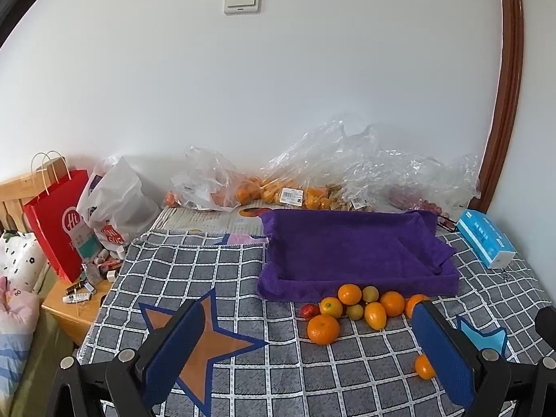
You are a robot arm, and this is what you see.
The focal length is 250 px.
For the white bag at pixel <120, 209> versus the largest orange at pixel <322, 329>, closer to the camera is the largest orange.
Width-wise, the largest orange at pixel <322, 329> comes in at 4.3 centimeters.
The blue tissue pack at pixel <487, 241> has a depth from the camera of 44.7 centimeters.
